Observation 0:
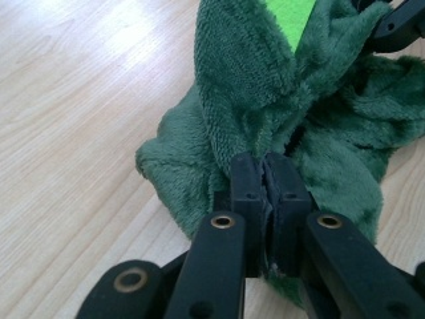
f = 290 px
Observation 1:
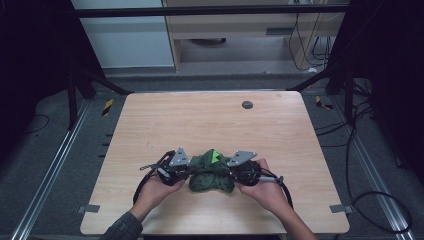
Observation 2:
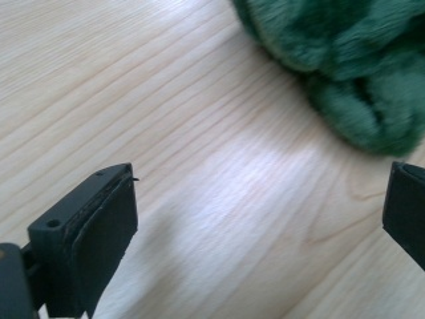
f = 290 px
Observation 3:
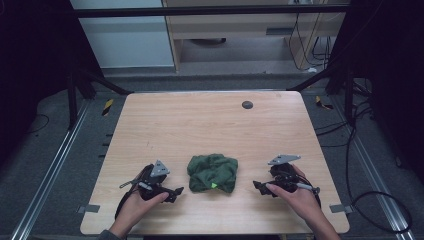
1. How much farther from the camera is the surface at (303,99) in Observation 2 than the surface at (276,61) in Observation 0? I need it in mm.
45 mm
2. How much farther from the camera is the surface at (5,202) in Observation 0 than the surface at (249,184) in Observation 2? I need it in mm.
55 mm
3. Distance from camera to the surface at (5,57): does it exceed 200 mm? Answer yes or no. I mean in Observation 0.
yes
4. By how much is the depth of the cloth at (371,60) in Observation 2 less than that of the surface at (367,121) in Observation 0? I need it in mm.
38 mm
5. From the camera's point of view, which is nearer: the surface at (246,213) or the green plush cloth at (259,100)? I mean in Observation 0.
the surface at (246,213)
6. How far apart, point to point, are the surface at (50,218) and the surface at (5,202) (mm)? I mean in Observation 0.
33 mm
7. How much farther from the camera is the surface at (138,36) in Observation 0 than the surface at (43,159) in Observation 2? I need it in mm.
108 mm
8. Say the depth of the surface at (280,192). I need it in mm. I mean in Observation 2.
124 mm
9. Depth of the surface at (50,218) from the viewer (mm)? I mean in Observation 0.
173 mm
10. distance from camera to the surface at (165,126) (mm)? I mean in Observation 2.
140 mm
